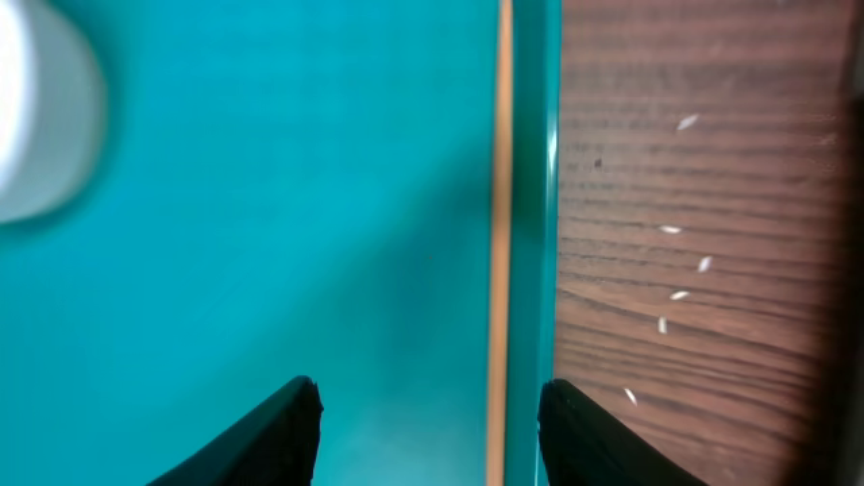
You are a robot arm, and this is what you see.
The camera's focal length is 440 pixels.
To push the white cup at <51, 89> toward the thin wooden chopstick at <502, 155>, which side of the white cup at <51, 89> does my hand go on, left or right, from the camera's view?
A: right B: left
B
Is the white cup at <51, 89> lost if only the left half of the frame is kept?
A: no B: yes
A
